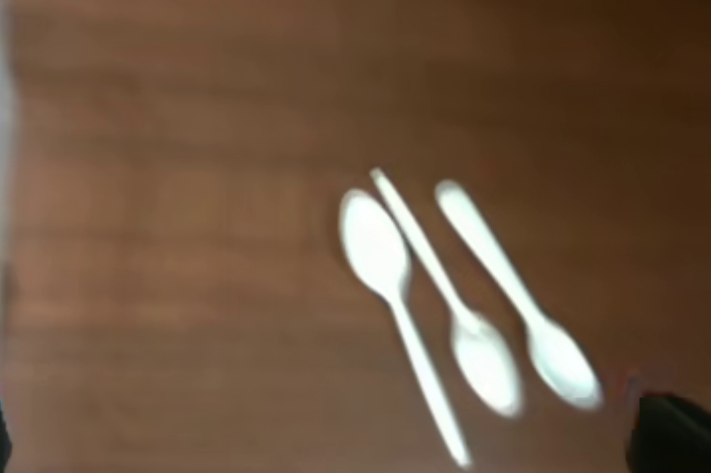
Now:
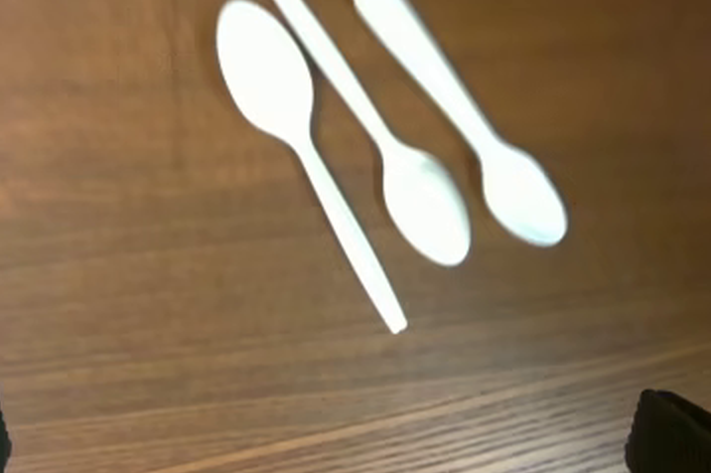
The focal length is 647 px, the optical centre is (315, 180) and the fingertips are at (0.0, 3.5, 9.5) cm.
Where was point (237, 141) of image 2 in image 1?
[346, 293]
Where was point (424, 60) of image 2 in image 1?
[487, 249]
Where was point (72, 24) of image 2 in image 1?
[240, 198]
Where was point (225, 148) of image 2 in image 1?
[338, 297]
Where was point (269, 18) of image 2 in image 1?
[377, 206]
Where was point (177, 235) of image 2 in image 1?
[298, 358]
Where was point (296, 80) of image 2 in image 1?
[395, 253]
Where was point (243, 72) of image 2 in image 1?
[357, 243]
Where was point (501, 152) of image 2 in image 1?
[545, 327]
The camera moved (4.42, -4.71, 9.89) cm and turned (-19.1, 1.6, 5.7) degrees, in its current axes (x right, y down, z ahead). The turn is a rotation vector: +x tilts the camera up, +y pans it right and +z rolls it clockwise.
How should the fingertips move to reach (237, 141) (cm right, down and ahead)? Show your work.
Same point in image 1: (346, 293)
Lens distortion: small
With the camera's turn undone = (346, 293) rotated by (19.1, -1.6, -5.7) degrees = (328, 73)
Parallax in x = 328 - 237 = 91 px
Pixels from centre = 328 - 315 = 13 px
Depth = (focal length * move right - pixels from centre * move ahead) / parallax = (647 * 4.42 - 13 * 9.89) / 91 = (2859.74 - 128.57) / 91 = 2731.17 / 91 = 30.0 cm
Right of the camera = (x - centre x) * depth / focal length = (237 - 315) * 30.0 / 647 = -3.6 cm
Down from the camera = (y - centre y) * depth / focal length = (141 - 180) * 30.0 / 647 = -1.8 cm
From the fingertips = (right, down, depth) - fingertips = (-3.6, -1.8, 30.0) - (0.0, 3.5, 9.5) = (-3.6, -5.3, 20.5) cm
Would the fingertips close on that exact spot? no
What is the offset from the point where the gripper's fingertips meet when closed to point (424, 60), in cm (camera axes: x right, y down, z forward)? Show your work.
Same point in image 1: (487, 249)
Lens distortion: small
With the camera's turn undone = (487, 249) rotated by (19.1, -1.6, -5.7) degrees = (467, 14)
Parallax in y = 14 - 60 = -46 px
Pixels from centre = 14 - 180 = -166 px
Depth = (focal length * move down - pixels from centre * move ahead) / parallax = (647 * (-4.71) - (-166) * 9.89) / (-46) = (-3047.37 - (-1641.74)) / (-46) = -1405.63 / (-46) = 30.6 cm
Right of the camera = (x - centre x) * depth / focal length = (424 - 315) * 30.6 / 647 = 5.2 cm
Down from the camera = (y - centre y) * depth / focal length = (60 - 180) * 30.6 / 647 = -5.7 cm
From the fingertips = (right, down, depth) - fingertips = (5.2, -5.7, 30.6) - (0.0, 3.5, 9.5) = (5.2, -9.2, 21.1) cm
Would the fingertips close on that exact spot? no
